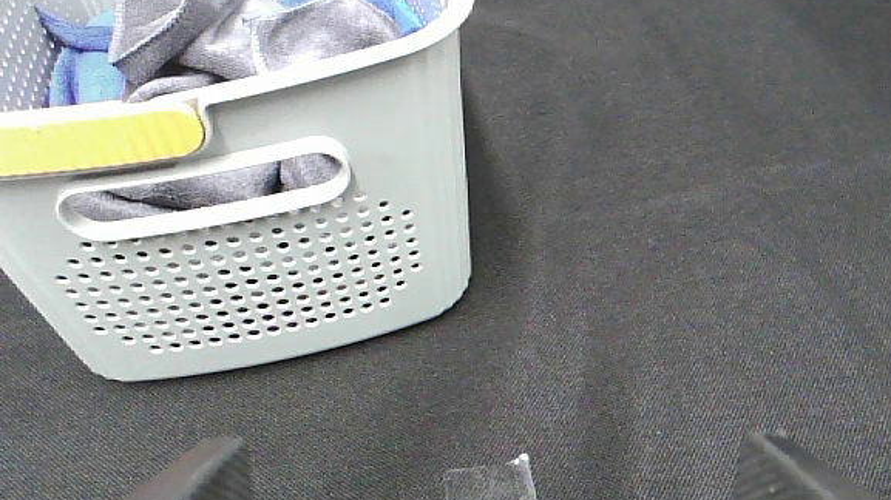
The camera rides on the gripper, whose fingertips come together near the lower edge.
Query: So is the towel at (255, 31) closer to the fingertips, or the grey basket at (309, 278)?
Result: grey basket
